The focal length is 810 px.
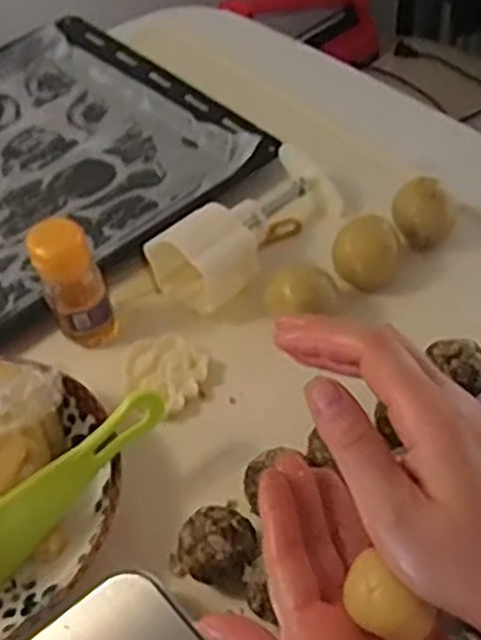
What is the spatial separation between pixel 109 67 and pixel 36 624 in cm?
51.3

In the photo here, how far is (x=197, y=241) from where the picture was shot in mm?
533

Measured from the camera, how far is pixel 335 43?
1222 millimetres

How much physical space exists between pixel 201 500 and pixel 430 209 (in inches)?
10.02

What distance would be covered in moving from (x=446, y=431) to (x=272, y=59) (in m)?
0.537

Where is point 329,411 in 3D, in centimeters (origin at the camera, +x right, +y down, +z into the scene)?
(3.5, 3.5, 31.0)

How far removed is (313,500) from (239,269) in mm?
225

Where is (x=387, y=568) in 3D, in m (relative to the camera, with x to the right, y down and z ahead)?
(0.058, 0.098, 0.310)

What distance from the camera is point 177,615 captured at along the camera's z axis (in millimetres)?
393

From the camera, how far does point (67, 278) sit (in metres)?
0.516

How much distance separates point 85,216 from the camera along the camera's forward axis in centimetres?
64.2

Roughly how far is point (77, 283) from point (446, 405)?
0.290m

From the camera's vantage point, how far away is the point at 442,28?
4.252 ft

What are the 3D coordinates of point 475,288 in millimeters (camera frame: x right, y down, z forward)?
(162, -22, 546)

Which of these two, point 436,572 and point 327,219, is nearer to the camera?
point 436,572

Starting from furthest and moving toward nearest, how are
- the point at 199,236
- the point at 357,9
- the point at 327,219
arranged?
the point at 357,9
the point at 327,219
the point at 199,236

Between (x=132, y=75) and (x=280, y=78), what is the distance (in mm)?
129

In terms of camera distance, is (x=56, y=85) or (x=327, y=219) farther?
(x=56, y=85)

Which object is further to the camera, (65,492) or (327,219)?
(327,219)

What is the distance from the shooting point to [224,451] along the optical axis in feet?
1.632

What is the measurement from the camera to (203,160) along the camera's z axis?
66.6cm

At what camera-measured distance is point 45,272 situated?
507 mm

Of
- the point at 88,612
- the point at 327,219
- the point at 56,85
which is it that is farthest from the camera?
the point at 56,85
